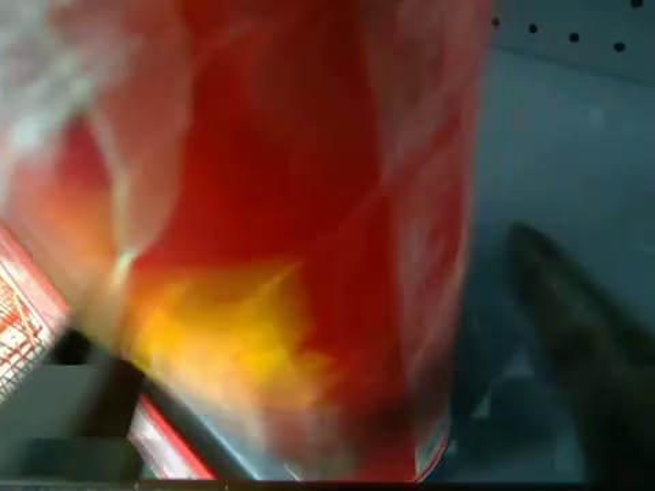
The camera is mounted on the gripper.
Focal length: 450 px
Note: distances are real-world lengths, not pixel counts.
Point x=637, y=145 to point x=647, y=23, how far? About 6.5 cm.
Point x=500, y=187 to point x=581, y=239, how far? About 4.8 cm.
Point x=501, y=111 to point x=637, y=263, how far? About 11.8 cm.
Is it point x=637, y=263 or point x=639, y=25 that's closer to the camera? Point x=637, y=263.
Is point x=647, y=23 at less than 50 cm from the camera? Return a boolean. True
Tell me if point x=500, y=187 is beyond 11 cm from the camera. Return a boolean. True
